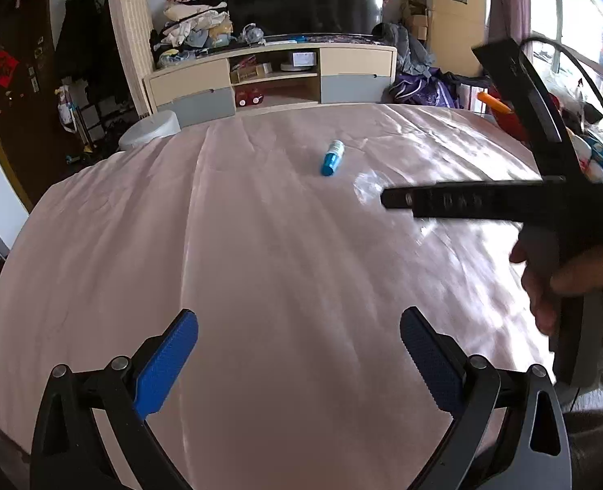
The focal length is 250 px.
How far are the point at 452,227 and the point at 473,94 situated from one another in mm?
1694

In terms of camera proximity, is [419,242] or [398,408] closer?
[398,408]

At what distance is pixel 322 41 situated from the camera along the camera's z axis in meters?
1.053

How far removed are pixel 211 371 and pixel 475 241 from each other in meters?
0.241

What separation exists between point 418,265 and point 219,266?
6.11 inches

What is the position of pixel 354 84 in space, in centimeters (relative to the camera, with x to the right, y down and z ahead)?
(30.9, -93.4, 122.0)

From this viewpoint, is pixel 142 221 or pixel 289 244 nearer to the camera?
pixel 289 244

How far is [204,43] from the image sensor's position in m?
1.058

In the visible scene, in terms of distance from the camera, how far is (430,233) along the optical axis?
0.202m

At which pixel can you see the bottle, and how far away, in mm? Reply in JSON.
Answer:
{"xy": [332, 163], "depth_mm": 258}

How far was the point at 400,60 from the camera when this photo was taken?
3.771 ft

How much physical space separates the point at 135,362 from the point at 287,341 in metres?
0.098

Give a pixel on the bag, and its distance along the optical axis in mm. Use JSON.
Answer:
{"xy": [367, 186], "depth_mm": 247}

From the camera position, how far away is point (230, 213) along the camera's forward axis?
0.228m

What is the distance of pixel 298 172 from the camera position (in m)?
0.266

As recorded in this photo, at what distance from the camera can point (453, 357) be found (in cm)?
6.7

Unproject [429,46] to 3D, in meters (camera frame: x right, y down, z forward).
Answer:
(0.891, -1.363, 1.144)

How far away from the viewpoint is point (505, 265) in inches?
6.77
